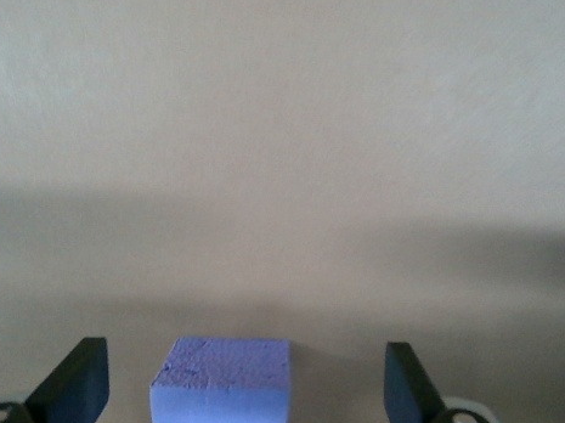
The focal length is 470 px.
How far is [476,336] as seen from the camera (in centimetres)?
25.7

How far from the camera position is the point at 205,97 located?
24.2 cm

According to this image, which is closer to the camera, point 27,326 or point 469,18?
point 469,18

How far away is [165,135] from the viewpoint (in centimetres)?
24.5

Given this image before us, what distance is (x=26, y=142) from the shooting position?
246 millimetres

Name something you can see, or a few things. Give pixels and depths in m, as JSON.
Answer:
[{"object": "purple block", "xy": [219, 401], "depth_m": 0.203}]

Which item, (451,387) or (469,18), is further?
(451,387)

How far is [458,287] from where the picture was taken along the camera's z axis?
10.00 inches

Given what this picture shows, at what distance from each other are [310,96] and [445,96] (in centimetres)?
7.0

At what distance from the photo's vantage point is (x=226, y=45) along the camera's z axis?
9.38 inches

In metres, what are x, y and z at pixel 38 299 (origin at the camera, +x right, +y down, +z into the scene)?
(-0.134, 0.048, 0.257)

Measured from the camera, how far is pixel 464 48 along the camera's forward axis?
0.238 meters

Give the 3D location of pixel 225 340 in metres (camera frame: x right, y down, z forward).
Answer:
(-0.031, 0.069, 0.256)

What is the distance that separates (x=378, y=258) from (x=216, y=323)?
3.70 inches

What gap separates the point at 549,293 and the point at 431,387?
0.167m

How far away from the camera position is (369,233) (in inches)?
9.87

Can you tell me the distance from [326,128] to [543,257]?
0.442ft
